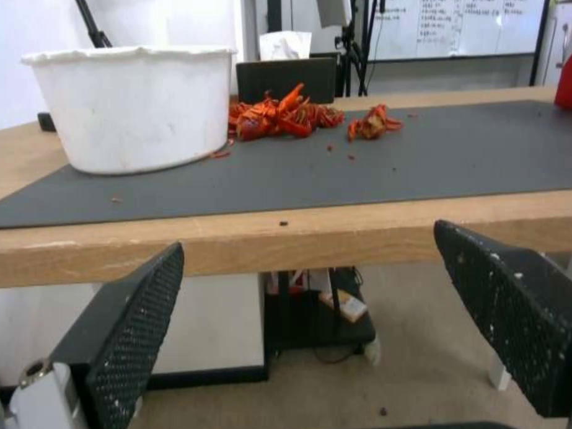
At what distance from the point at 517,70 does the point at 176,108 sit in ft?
11.988

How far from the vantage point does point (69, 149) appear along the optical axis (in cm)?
31.5

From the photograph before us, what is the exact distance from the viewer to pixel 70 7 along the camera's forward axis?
0.710 meters

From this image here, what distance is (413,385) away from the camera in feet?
3.506

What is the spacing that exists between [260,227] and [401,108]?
0.495 meters

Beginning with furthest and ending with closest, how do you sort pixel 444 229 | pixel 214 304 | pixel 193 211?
pixel 214 304 → pixel 193 211 → pixel 444 229

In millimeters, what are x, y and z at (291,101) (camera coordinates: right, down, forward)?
(8, -118, 422)

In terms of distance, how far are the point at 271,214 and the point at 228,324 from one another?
879mm

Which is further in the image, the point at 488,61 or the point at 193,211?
the point at 488,61

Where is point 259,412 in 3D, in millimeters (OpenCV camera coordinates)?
(-89, 499, 1010)

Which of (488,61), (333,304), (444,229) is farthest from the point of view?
(488,61)

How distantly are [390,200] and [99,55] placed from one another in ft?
0.851

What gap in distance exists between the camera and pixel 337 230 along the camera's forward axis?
0.198 meters

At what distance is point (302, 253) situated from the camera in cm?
20.0

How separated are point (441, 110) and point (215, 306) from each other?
78.6cm

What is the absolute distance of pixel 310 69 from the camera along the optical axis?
2.275 feet

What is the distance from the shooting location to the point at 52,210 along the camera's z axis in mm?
242

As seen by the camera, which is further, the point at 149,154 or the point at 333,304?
the point at 333,304

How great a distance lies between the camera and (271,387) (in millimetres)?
1084

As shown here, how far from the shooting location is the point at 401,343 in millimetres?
1225

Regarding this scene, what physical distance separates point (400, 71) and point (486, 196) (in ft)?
9.622

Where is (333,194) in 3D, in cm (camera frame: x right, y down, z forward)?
(3.8, -1.2, 24.6)

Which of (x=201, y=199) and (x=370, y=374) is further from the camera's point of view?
(x=370, y=374)
